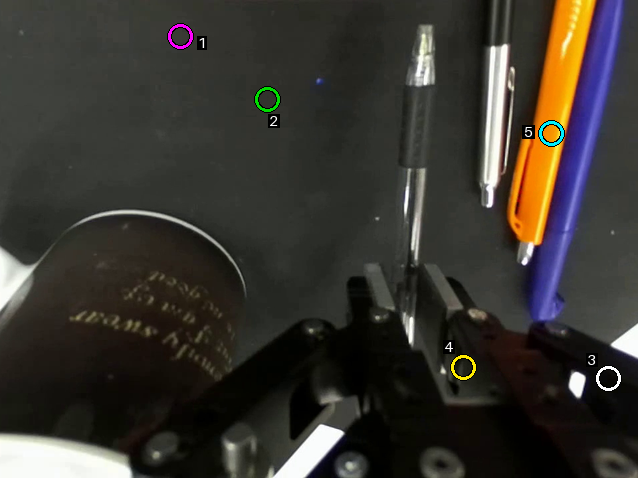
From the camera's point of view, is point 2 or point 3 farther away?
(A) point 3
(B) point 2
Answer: B
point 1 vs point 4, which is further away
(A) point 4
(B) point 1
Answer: B
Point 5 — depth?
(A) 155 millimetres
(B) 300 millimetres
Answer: A
